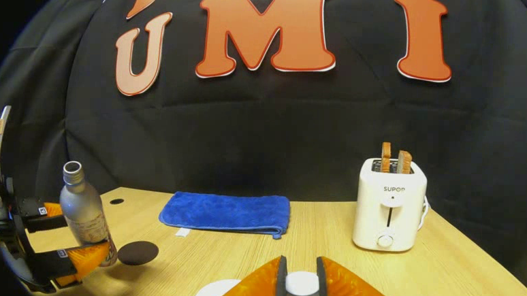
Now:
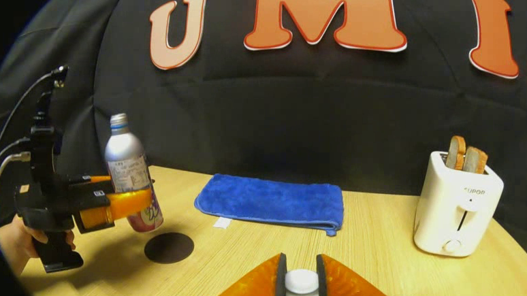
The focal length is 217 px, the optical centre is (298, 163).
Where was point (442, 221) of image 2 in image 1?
[370, 219]
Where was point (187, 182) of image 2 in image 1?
[152, 200]
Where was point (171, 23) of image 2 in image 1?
[134, 50]
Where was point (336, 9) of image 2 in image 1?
[273, 35]
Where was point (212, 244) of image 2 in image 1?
[174, 250]
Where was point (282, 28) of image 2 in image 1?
[227, 56]
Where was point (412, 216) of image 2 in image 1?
[355, 218]
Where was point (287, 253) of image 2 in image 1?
[236, 254]
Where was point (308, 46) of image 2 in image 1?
[249, 72]
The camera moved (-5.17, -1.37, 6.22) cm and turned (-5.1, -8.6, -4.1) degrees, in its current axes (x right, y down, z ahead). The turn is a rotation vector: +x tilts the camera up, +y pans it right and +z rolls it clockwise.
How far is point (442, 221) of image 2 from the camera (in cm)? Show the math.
Match in image 1: (370, 219)
Lens distortion: too large to triangulate
Depth by eye ≈ 26.9 cm
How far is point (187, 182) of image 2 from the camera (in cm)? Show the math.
Match in image 1: (152, 200)
Lens distortion: too large to triangulate
Depth by eye ≈ 58.1 cm
